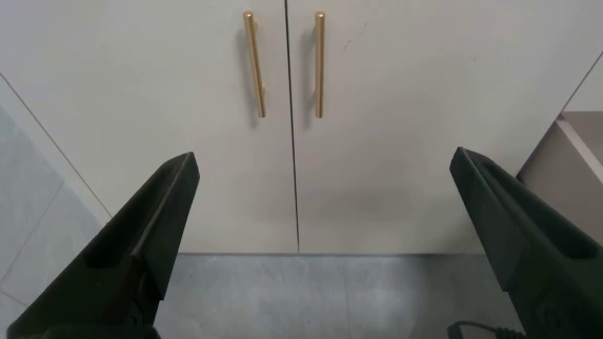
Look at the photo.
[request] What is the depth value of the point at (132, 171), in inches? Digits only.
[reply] 22.6
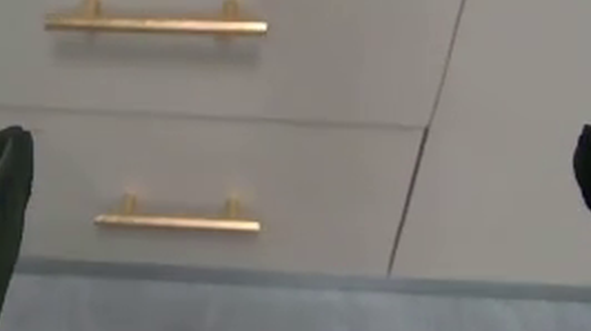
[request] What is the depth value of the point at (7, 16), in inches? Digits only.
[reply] 19.8
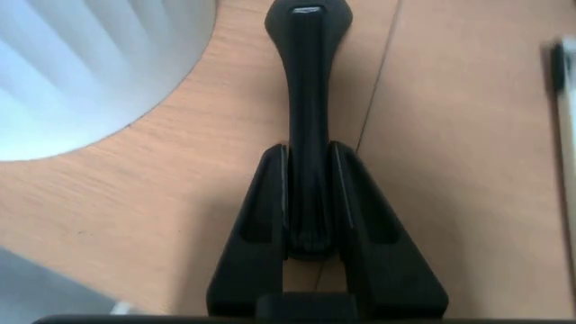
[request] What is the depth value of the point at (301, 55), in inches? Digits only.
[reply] 5.6
